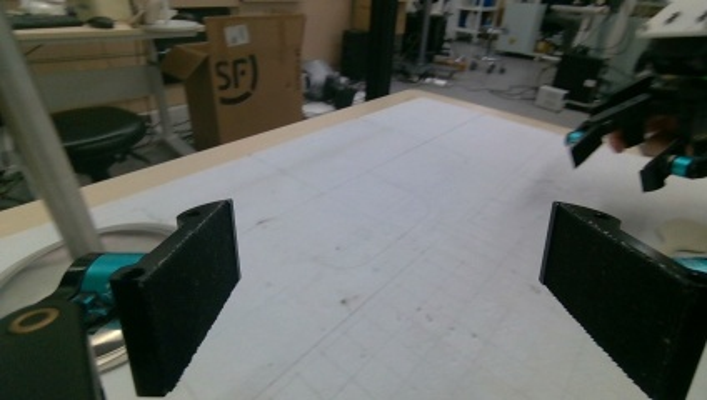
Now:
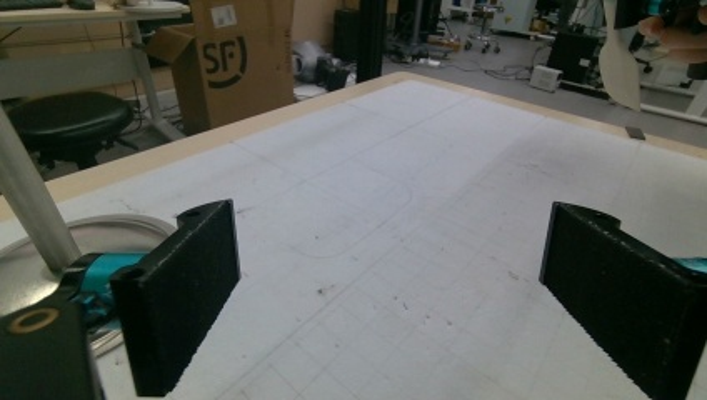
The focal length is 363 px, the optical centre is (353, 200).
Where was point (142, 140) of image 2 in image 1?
[153, 154]
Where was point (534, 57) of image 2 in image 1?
[539, 78]
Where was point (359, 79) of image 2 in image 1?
[368, 96]
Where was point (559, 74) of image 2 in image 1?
[565, 94]
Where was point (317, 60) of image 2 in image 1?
[326, 79]
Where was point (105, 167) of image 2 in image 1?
[127, 177]
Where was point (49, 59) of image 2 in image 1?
[67, 75]
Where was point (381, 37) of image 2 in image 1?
[389, 56]
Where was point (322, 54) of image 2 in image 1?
[331, 72]
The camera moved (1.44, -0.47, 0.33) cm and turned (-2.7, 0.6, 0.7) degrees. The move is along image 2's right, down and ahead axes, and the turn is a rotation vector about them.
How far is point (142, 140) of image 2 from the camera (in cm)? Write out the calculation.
In image 1: (153, 154)
Lens distortion: small
Corrected for the turn = (153, 154) rotated by (2.7, -0.6, -0.7) degrees = (146, 139)
Shift in x = 146 - 142 = 4 px, too small to triangulate
Estimated depth ≈ 172.9 cm
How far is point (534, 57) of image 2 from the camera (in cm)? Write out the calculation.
In image 1: (539, 78)
Lens distortion: small
Corrected for the turn = (539, 78) rotated by (2.7, -0.6, -0.7) degrees = (536, 57)
Shift in x = 536 - 534 = 2 px, too small to triangulate
Estimated depth ≈ 359.0 cm
